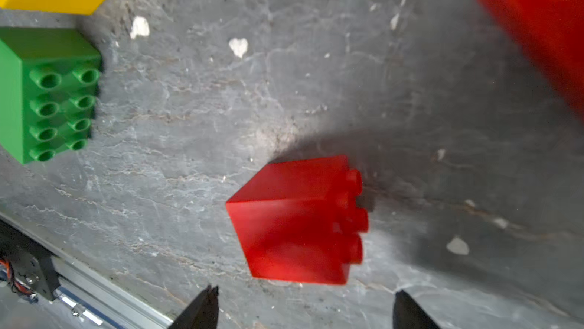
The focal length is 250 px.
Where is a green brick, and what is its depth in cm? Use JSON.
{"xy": [44, 65], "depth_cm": 10.7}
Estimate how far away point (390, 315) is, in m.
0.12
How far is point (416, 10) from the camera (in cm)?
7.5
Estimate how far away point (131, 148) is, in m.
0.14
